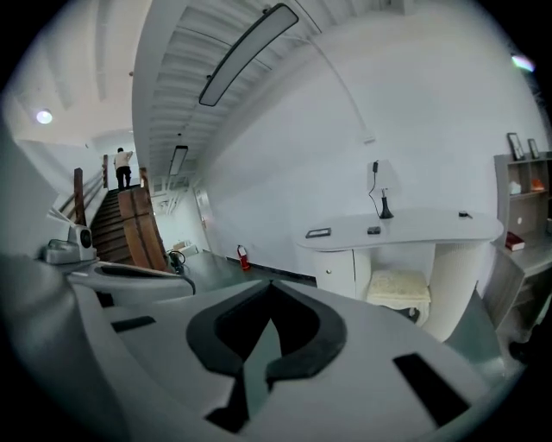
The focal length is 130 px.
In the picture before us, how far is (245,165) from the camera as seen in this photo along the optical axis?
175.4 centimetres

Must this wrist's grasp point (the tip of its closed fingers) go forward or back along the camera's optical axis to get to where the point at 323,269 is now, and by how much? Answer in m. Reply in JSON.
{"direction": "forward", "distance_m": 0.599}

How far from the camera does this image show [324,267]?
693 millimetres

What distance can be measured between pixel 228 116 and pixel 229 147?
539mm

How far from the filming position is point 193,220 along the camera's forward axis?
428.2cm

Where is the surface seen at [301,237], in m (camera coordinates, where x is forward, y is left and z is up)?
(0.852, -0.177, -0.134)

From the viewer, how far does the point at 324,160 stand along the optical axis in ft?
3.464

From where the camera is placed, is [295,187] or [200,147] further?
[200,147]

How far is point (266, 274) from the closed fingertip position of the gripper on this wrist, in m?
2.010

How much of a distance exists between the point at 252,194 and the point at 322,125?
3.966 ft

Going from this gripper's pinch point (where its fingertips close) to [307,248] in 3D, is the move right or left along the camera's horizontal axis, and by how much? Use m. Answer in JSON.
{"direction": "right", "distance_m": 0.185}

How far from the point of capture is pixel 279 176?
55.77 inches

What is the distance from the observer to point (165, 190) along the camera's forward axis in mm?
3516

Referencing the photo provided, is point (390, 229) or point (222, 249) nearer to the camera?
point (390, 229)

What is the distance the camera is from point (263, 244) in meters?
1.909

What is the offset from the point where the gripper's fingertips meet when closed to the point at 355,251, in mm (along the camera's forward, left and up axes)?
(524, -447, -132)

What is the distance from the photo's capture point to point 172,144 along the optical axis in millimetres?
1942

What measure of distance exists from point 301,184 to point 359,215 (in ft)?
2.012

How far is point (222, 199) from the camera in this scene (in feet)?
7.968

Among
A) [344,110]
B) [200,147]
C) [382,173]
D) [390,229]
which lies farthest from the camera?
[200,147]

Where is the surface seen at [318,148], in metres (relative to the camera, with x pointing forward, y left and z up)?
(1.057, -0.393, 0.626)

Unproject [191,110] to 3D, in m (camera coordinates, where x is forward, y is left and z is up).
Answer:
(1.382, 1.224, 1.559)

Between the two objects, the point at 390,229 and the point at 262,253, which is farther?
the point at 262,253

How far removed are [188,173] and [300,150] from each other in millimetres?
3296

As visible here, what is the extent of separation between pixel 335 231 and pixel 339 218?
0.309m

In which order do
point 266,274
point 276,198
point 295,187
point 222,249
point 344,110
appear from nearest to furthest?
1. point 344,110
2. point 295,187
3. point 276,198
4. point 266,274
5. point 222,249

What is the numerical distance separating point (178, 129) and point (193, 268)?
3.075 metres
